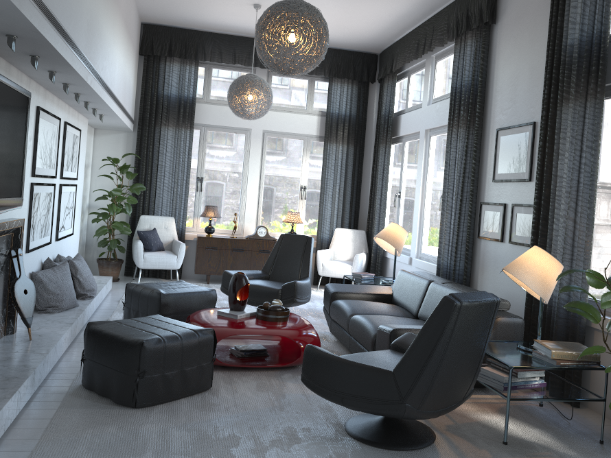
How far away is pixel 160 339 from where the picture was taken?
3.41m

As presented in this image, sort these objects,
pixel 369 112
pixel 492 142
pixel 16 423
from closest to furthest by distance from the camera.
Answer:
pixel 16 423 < pixel 492 142 < pixel 369 112

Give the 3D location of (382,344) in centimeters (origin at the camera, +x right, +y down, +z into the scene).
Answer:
(50, 74, 392)

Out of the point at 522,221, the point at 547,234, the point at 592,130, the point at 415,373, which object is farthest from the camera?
the point at 522,221

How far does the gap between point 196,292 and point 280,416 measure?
194 centimetres

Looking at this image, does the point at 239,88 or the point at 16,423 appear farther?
the point at 239,88

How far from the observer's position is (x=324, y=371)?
9.96 ft

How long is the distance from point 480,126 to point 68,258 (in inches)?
158

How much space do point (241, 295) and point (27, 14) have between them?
253 centimetres

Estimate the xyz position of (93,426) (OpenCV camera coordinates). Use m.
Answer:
(-1.04, 0.96, 3.05)

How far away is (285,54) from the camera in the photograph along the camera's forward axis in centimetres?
389

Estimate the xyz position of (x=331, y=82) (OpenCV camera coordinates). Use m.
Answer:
(0.36, -2.02, 8.31)

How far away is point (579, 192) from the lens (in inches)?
155

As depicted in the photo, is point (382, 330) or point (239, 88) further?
point (239, 88)

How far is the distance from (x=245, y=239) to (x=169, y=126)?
1787 millimetres

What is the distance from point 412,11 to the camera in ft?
21.2

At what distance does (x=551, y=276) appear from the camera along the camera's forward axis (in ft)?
11.4

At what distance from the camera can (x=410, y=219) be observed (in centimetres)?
732

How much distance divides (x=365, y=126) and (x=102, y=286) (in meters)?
4.19

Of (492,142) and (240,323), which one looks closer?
(240,323)

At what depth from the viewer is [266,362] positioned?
14.3 feet

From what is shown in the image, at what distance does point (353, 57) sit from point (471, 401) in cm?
566

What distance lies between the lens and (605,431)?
3.49 metres
